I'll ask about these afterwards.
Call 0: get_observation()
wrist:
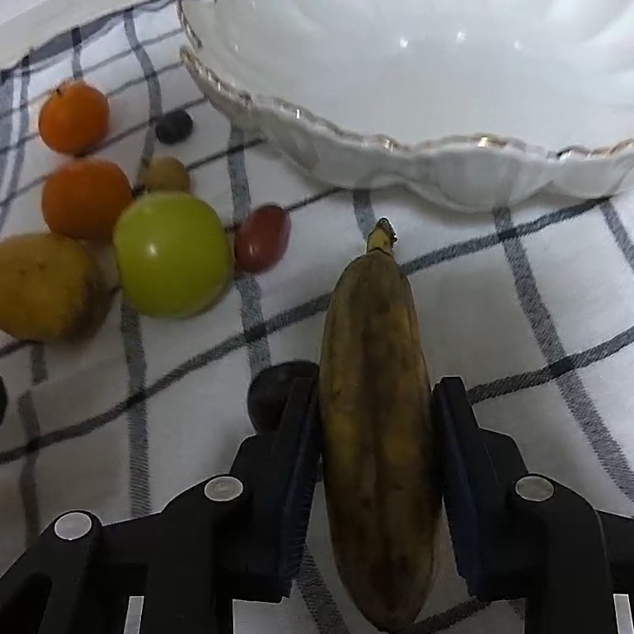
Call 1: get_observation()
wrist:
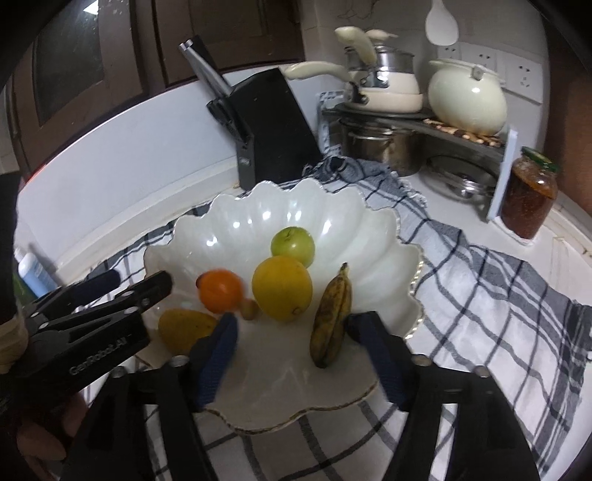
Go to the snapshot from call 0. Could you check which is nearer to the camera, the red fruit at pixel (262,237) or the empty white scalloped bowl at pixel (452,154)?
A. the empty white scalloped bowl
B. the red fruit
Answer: A. the empty white scalloped bowl
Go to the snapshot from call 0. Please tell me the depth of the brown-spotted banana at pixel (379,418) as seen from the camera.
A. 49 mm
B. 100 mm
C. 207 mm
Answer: B. 100 mm
